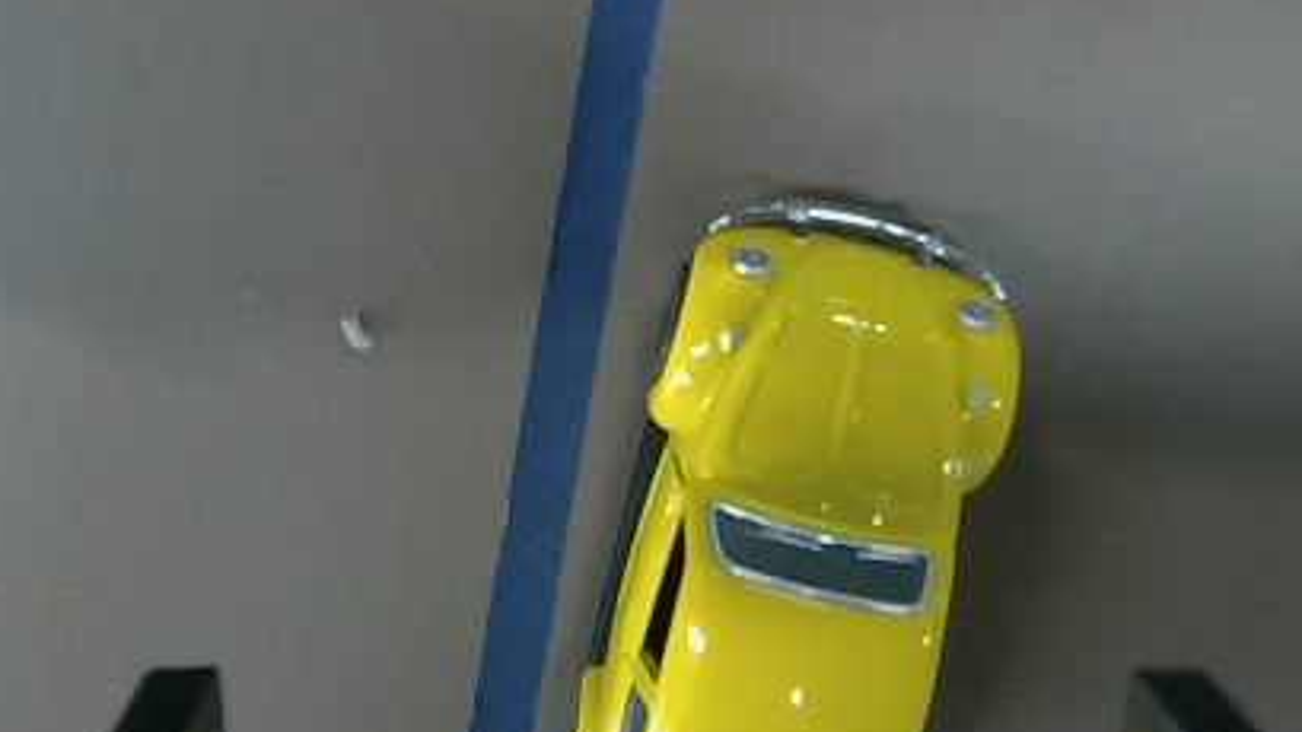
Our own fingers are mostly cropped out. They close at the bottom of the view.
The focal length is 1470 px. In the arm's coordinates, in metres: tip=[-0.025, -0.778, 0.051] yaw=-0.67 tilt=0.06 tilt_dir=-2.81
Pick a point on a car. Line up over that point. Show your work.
Car: at (842, 351)
Where the gripper would land: (655, 603)
Error right in the image ~ 0.022 m
Error up in the image ~ 0.033 m
Image right, in the arm's axes = (cos(yaw), sin(yaw)) = (cos(-0.67), sin(-0.67)) = (0.784, -0.621)
Image up, in the arm's axes = (-sin(yaw), cos(yaw)) = (0.621, 0.784)
Move = error right * image right + error up * image up = 0.022 * (0.784, -0.621) + 0.033 * (0.621, 0.784) = (0.038, 0.012) m
New position = tip + move = (-0.025, -0.778) + (0.038, 0.012) = (0.013, -0.766) m
Distance to move = sqrt(0.038**2 + 0.012**2) = 0.040 m
Lined up already (within 0.02 m)? 0.040 >= 0.02, so no
